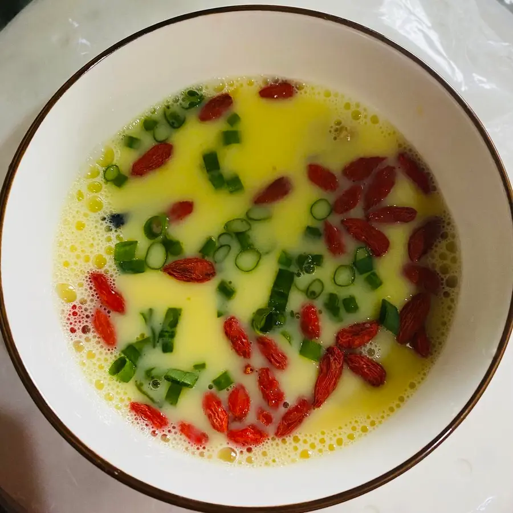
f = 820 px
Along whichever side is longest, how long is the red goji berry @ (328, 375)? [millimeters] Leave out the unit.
18
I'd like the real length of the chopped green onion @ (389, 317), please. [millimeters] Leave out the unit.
10
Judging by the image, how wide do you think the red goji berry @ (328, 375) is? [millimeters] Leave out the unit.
6
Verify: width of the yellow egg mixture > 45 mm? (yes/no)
Yes.
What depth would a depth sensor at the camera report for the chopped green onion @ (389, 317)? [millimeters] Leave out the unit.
229
